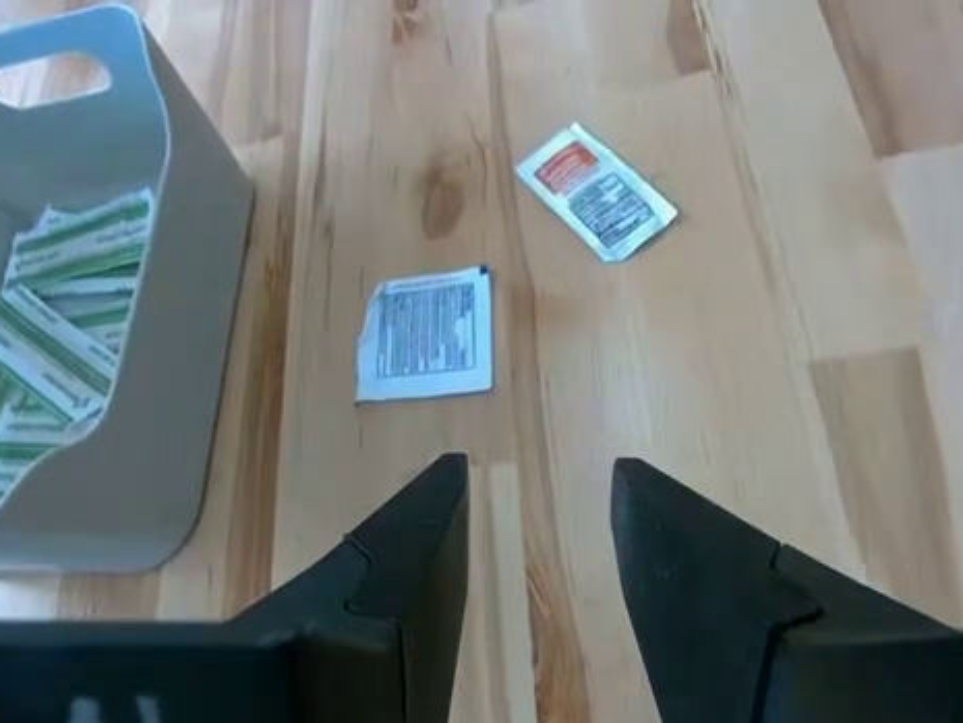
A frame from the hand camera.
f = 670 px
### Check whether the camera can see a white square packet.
Yes

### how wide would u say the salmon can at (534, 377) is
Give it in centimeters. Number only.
Salmon can not found

